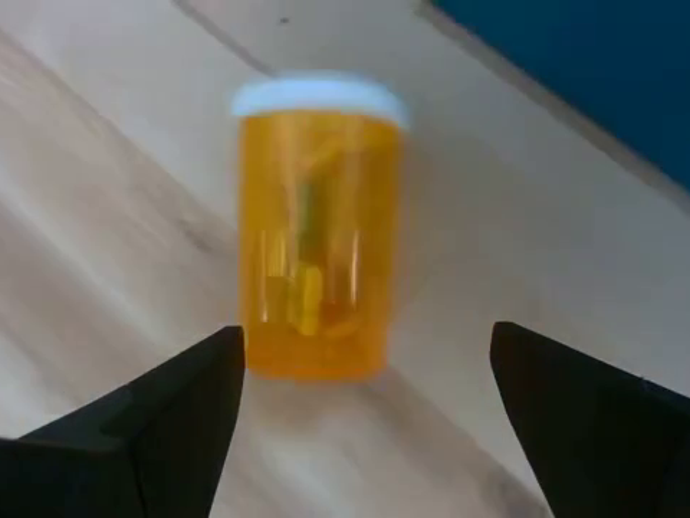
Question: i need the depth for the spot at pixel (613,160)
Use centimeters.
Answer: The camera sees the spot at pixel (613,160) at a depth of 13.9cm.

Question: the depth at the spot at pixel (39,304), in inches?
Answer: The spot at pixel (39,304) appears at a camera distance of 6.1in.

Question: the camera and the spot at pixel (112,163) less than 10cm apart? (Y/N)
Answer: N

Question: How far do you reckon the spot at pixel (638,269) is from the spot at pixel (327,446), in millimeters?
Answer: Measured point to point, the spot at pixel (638,269) and the spot at pixel (327,446) are 105mm apart.

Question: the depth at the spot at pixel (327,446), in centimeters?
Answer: The z-distance from the camera to the spot at pixel (327,446) is 14.2cm.

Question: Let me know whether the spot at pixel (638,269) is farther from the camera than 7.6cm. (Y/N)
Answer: Y

